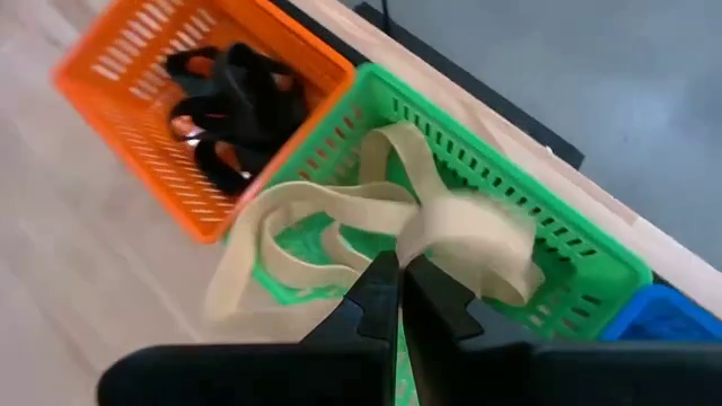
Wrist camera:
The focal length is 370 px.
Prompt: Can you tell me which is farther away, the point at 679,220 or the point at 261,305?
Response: the point at 679,220

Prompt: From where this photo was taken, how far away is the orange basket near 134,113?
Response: 24.4 cm

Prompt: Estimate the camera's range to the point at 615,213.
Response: 19.5 cm

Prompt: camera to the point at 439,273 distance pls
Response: 9.0 cm

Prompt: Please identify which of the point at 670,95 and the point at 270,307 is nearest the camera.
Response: the point at 270,307

